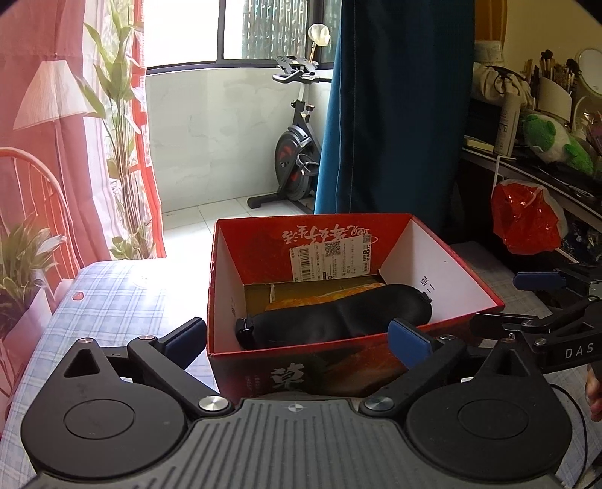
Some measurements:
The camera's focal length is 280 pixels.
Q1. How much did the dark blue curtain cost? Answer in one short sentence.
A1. The photo doesn't show what the curtain cost, so I can't tell.

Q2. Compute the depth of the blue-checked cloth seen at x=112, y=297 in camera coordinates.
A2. Estimated at 410 mm.

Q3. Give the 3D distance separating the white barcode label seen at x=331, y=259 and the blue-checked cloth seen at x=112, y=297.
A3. Around 381 mm.

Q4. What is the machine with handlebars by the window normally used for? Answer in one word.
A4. Exercise

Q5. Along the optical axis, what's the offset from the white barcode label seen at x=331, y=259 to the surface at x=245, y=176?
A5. 1631 mm more distance.

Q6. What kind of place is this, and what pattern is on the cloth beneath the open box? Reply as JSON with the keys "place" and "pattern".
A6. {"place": "a room in a home", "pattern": "checked"}

